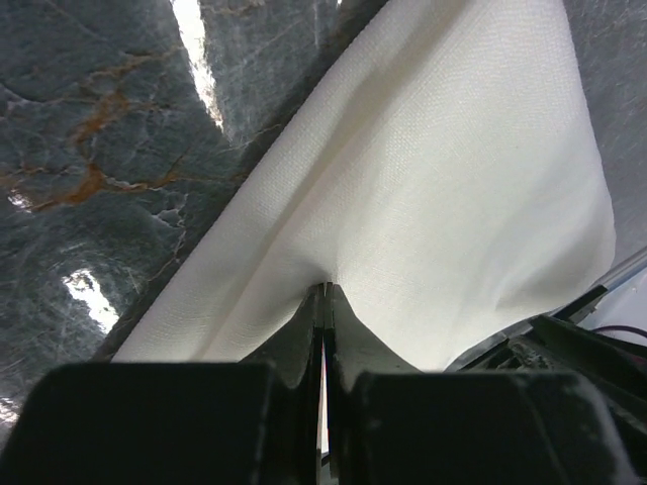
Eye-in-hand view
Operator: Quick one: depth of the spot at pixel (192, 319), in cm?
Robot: 12.3 cm.
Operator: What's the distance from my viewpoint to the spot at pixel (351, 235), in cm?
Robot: 14.1 cm.
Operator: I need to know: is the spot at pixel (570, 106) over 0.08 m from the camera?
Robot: Yes.
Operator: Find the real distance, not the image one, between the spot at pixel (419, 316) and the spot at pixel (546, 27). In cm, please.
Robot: 14.8 cm.
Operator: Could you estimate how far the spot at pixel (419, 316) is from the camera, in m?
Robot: 0.223 m.
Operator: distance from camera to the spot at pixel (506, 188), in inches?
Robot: 7.1 in.
